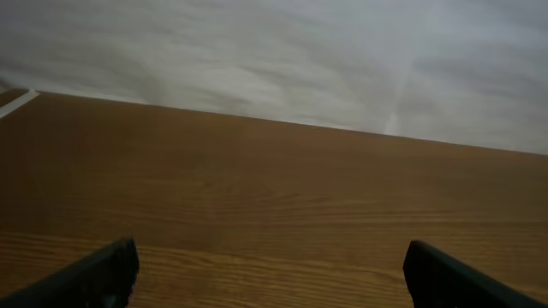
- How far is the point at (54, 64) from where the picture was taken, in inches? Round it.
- 23 in
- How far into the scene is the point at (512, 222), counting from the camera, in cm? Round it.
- 41 cm
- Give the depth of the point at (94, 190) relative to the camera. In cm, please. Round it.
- 37 cm
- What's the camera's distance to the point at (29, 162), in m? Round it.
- 0.41 m
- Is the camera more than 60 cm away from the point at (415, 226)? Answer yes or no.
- no
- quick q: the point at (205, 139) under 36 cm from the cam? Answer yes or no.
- no
